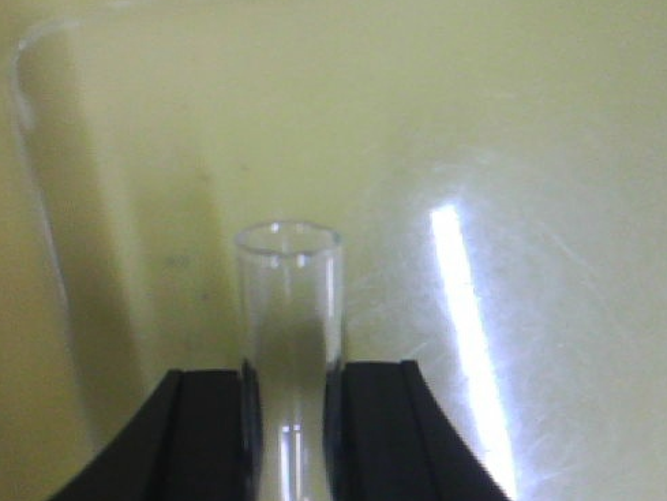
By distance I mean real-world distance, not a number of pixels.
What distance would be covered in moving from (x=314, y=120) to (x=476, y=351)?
0.209ft

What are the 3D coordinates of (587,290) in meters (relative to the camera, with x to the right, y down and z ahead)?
(0.058, 0.009, 0.159)

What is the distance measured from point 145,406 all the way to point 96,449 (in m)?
0.06

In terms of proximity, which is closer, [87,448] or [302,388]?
[302,388]

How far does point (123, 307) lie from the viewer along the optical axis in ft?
0.47

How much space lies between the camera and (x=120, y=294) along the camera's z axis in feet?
0.47

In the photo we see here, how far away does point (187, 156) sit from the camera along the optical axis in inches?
5.67

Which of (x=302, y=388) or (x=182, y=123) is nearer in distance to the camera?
(x=302, y=388)

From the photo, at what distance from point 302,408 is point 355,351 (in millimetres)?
36

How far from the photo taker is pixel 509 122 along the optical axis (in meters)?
0.15

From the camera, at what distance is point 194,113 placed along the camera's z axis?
0.470ft

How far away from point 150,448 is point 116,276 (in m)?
0.07

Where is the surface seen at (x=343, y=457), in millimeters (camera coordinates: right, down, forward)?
(1, 29, 95)

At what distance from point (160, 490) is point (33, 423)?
2.46 inches

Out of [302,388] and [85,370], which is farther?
[85,370]

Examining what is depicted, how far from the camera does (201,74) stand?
0.468 feet

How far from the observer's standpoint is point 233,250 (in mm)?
148

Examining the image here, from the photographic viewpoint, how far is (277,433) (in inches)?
4.64

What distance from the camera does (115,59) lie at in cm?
14.0

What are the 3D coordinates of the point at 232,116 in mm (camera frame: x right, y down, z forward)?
(-22, -29, 144)

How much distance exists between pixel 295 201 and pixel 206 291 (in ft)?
0.09
